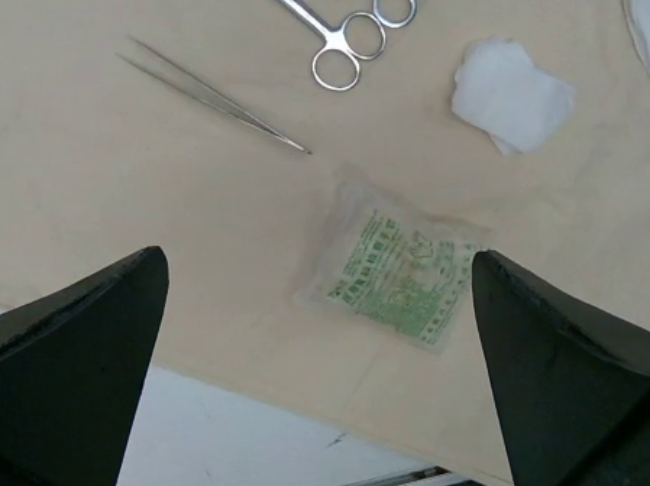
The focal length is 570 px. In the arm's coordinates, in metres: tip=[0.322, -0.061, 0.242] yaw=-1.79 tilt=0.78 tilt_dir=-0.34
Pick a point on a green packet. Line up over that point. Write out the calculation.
Green packet: at (393, 263)
Where the gripper would land: (296, 183)
Gap right in the image ≈ 0.059 m
Gap up in the image ≈ -0.048 m
Image right, in the arm's axes = (cos(yaw), sin(yaw)) = (cos(-1.79), sin(-1.79)) = (-0.217, -0.976)
Image up, in the arm's axes = (-sin(yaw), cos(yaw)) = (0.976, -0.217)
Move = gap right × image right + gap up × image up = 0.059 × (-0.217, -0.976) + (-0.048) × (0.976, -0.217) = (-0.060, -0.047) m
Goal = tip + move = (0.322, -0.061) + (-0.060, -0.047) = (0.262, -0.108) m
Length of the move = √((-0.060)² + (-0.047)²) = 0.076 m
Lined up already (within 0.02 m)? 0.076 ≥ 0.02, so no
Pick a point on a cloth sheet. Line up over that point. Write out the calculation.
Cloth sheet: at (39, 159)
Where the gripper would land: (296, 183)
Gap right in the image ≈ -0.158 m
Gap up in the image ≈ 0.016 m
Image right, in the arm's axes = (cos(yaw), sin(yaw)) = (cos(-1.79), sin(-1.79)) = (-0.217, -0.976)
Image up, in the arm's axes = (-sin(yaw), cos(yaw)) = (0.976, -0.217)
Move = gap right × image right + gap up × image up = -0.158 × (-0.217, -0.976) + 0.016 × (0.976, -0.217) = (0.050, 0.151) m
Goal = tip + move = (0.322, -0.061) + (0.050, 0.151) = (0.372, 0.090) m
Length of the move = √(0.050² + 0.151²) = 0.159 m
Lined up already (within 0.02 m)? 0.159 ≥ 0.02, so no
